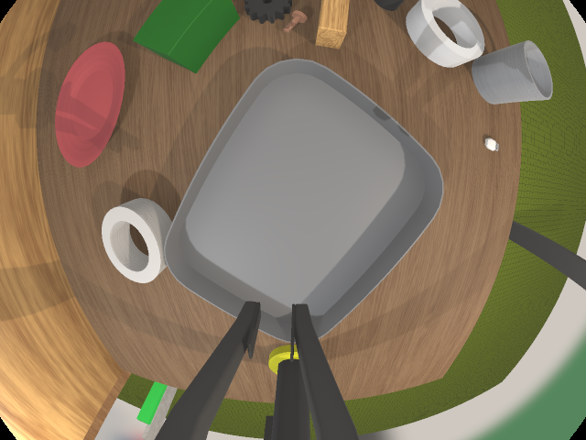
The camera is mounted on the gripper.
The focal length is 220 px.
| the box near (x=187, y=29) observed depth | 14.1 centimetres |
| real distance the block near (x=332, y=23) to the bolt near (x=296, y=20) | 5.5 centimetres |
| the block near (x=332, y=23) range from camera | 15.9 centimetres |
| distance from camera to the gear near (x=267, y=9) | 17.4 centimetres |
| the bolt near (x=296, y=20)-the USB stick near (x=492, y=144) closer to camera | the bolt |
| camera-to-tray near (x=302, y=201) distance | 26.3 centimetres |
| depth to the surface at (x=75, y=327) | 32.2 centimetres |
